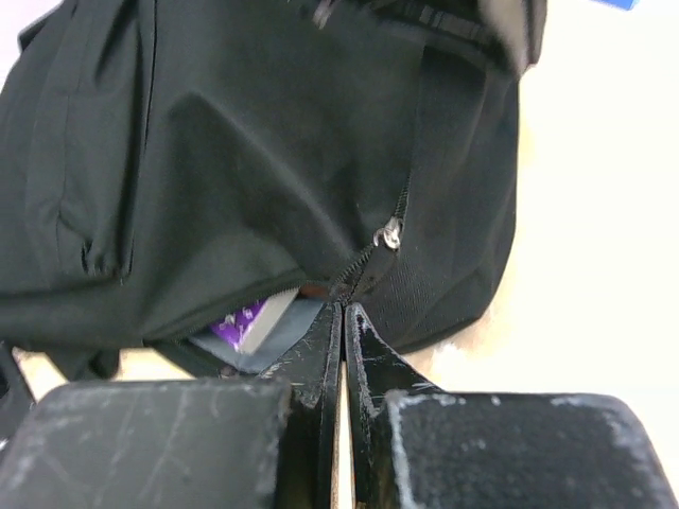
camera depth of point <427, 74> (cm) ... 16.2
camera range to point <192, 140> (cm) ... 20.4
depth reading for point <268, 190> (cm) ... 20.1
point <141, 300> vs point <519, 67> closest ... point <519, 67>
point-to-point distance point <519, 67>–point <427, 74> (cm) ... 4.0
